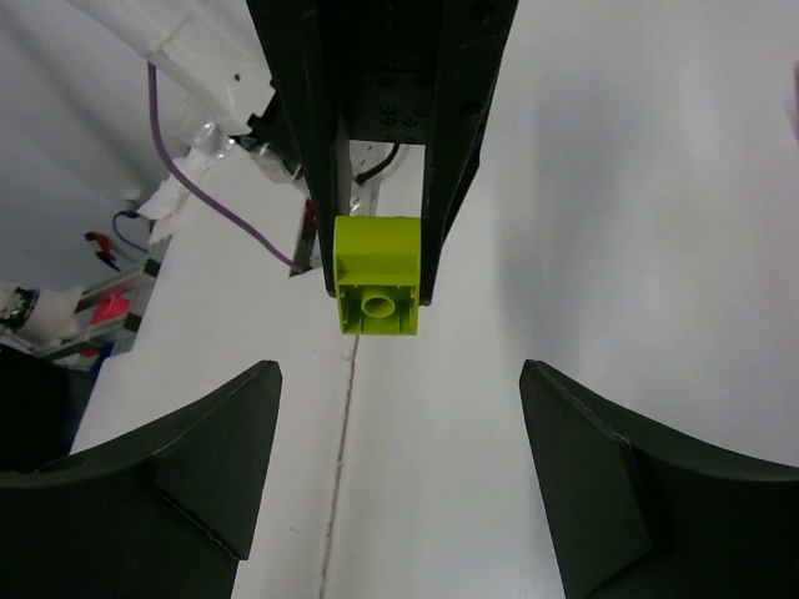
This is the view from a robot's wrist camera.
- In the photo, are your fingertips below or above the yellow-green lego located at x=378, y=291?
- Below.
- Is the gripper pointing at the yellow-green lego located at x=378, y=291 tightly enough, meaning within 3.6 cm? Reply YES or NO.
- YES.
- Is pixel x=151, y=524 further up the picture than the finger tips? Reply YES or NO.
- NO.
